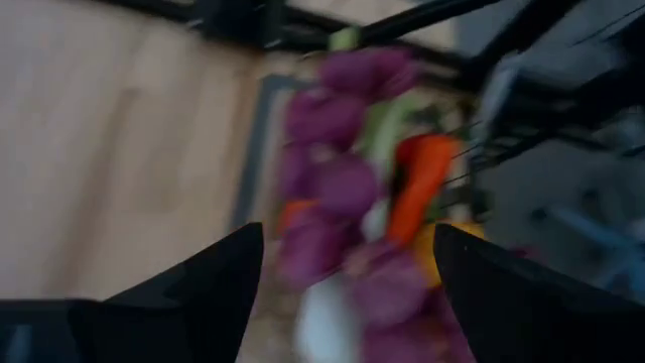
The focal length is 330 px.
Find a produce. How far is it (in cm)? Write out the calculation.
Pixel: (346, 186)
Edge pixels: (314, 175), (377, 196)
Apparent size = √((377 − 314)² + (196 − 175)²) = 66 px
Real size ≈ 4.1 cm
Depth = focal length × real size / apparent size = 330 × 4.1 / 66 = 20.5 cm
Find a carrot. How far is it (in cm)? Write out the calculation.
Pixel: (437, 146)
Edge pixels: (406, 184), (435, 195)
Apparent size = √((435 − 406)² + (195 − 184)²) = 31 px
Real size ≈ 2.8 cm
Depth = focal length × real size / apparent size = 330 × 2.8 / 31 = 29.8 cm
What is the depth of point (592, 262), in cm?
156.5
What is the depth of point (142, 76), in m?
0.41
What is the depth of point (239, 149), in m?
0.41
